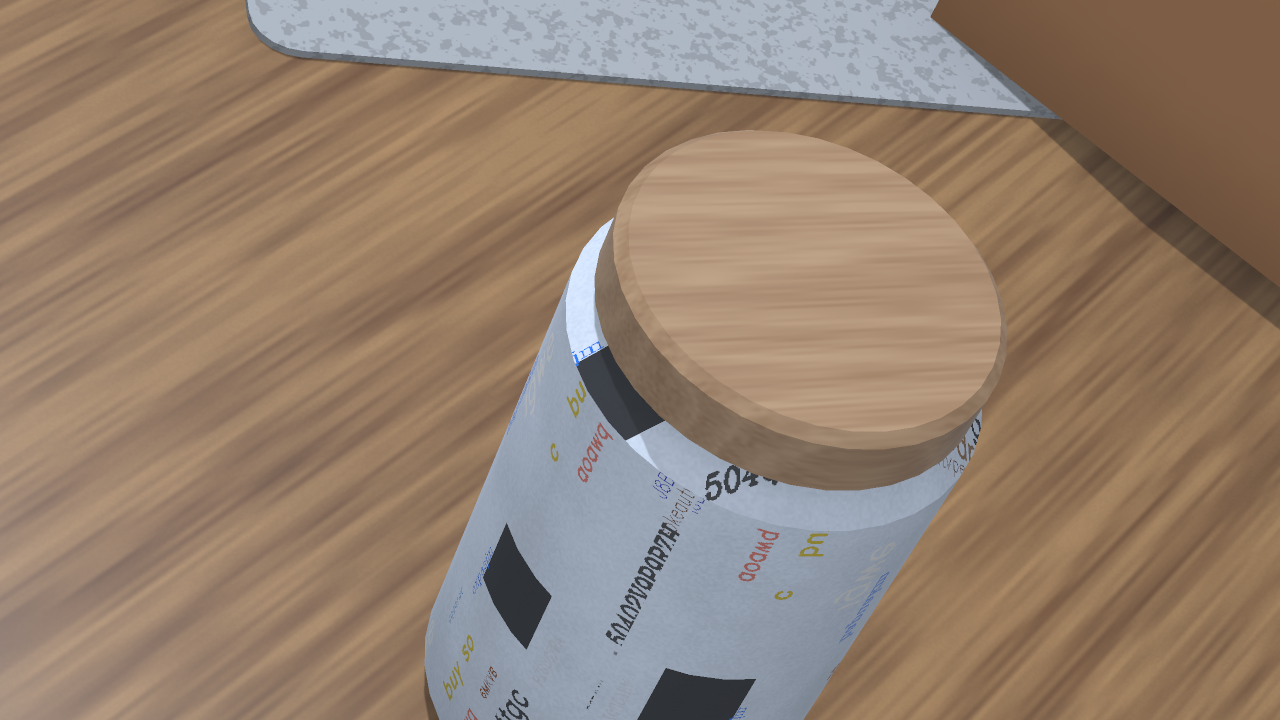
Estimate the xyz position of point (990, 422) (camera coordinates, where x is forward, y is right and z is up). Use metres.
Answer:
(0.591, 0.082, -0.015)

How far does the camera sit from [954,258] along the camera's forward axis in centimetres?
42.8

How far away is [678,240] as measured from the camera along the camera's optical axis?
0.41m

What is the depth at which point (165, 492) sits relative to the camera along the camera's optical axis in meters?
0.51

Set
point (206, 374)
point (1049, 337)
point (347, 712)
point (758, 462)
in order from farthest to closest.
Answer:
point (1049, 337) → point (206, 374) → point (347, 712) → point (758, 462)

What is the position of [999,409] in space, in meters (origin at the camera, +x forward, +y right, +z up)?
(0.594, 0.085, -0.012)

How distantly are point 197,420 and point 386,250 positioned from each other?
0.07 meters

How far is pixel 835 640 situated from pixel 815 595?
0.92 inches

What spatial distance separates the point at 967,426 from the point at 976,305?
2.2cm

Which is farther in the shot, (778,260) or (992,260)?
(992,260)

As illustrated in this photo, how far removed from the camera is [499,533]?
17.74 inches

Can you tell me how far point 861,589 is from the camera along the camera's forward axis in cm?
43.0

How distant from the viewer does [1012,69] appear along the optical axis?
0.67 metres

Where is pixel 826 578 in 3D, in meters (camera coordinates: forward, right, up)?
(0.420, 0.031, -0.036)

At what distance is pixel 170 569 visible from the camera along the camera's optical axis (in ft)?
1.63

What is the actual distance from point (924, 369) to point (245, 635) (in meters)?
0.16

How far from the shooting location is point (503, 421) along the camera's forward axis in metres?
0.55

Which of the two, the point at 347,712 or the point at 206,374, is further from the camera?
the point at 206,374

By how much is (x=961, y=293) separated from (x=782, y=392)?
44 mm

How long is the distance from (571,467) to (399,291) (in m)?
0.15

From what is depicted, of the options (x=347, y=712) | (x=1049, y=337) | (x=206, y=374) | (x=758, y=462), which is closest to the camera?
(x=758, y=462)

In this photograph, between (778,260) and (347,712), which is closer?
(778,260)

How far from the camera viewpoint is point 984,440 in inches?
23.08
